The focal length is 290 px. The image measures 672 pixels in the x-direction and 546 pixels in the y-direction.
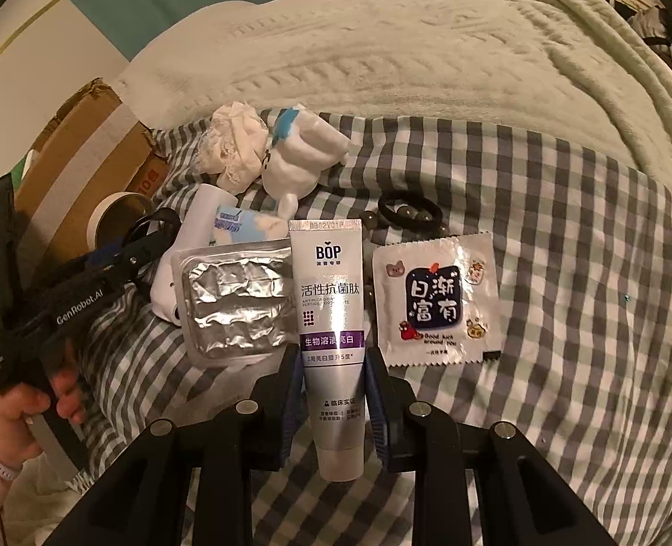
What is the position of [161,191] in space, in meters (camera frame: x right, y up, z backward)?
(-0.179, 0.085, -0.248)

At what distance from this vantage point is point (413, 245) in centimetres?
14.0

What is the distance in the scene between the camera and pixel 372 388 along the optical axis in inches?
3.71

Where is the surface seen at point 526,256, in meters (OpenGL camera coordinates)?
(0.110, 0.010, -0.139)

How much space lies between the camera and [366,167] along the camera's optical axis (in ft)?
0.576

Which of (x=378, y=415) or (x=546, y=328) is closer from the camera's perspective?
(x=378, y=415)

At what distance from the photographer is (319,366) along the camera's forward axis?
0.345 ft

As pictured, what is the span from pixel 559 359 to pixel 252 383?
0.161 m

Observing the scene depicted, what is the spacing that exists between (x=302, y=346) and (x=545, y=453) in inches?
5.24

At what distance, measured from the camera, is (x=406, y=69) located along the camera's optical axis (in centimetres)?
16.4

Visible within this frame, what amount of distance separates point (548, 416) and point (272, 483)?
14.1 centimetres

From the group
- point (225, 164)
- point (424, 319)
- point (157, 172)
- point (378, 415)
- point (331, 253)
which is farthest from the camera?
point (157, 172)

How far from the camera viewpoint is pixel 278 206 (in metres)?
0.176

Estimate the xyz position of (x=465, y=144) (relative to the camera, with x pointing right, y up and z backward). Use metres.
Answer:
(0.076, 0.076, -0.144)

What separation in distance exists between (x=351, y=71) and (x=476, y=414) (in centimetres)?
24.1

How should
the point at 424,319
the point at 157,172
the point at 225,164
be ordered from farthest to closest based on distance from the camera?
the point at 157,172
the point at 225,164
the point at 424,319

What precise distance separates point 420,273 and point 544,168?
0.324ft

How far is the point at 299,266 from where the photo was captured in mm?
107

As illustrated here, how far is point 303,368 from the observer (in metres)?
0.108

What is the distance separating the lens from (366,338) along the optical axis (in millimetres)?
152

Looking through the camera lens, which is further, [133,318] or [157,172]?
[157,172]

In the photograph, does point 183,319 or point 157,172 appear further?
point 157,172

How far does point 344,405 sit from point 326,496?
0.052 m
